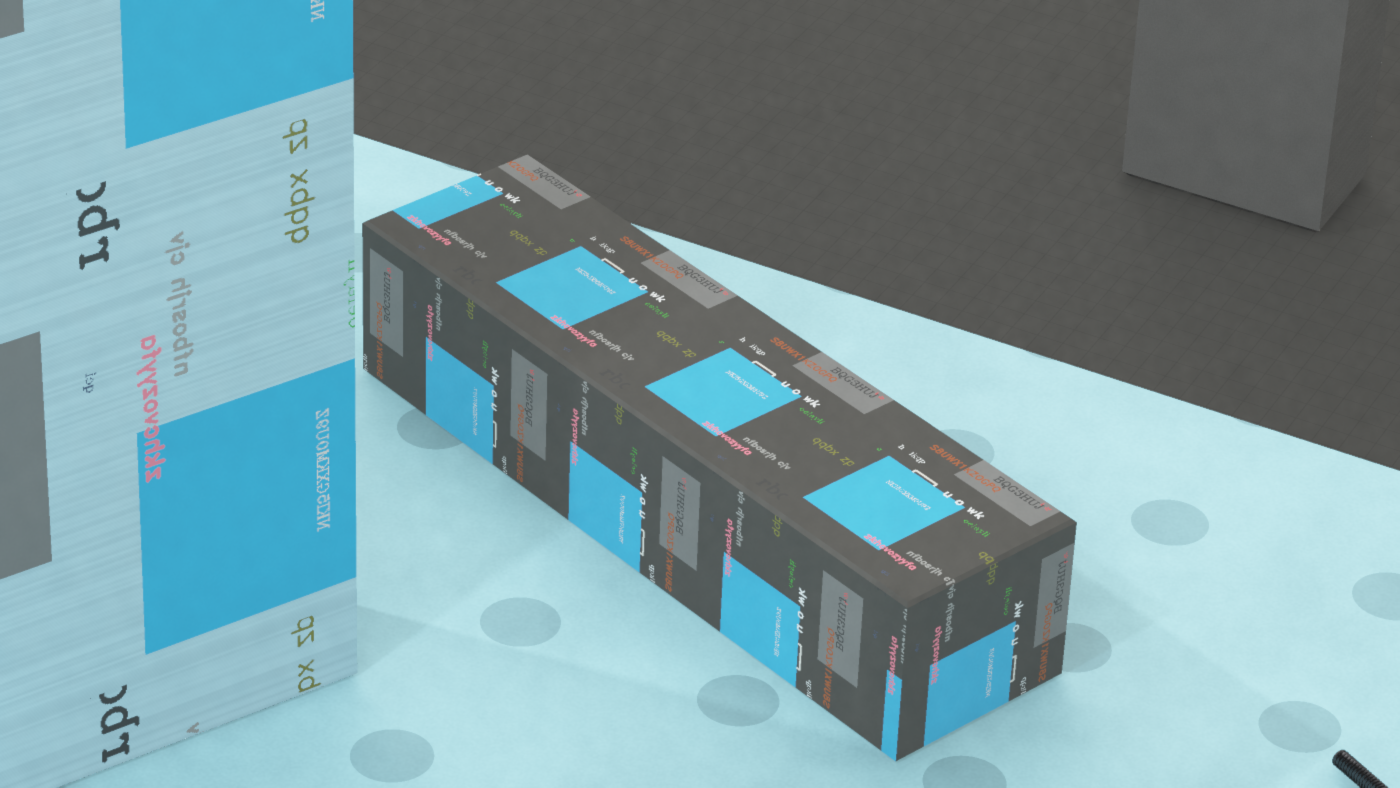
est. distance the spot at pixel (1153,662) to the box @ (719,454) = 10.2 centimeters
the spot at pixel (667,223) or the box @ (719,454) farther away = the spot at pixel (667,223)
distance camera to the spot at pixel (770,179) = 279.5 centimeters
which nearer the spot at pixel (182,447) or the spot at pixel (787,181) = the spot at pixel (182,447)
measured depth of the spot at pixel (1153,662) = 99.2 centimeters
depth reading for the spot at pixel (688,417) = 98.8 centimeters
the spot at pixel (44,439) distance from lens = 89.7 centimeters
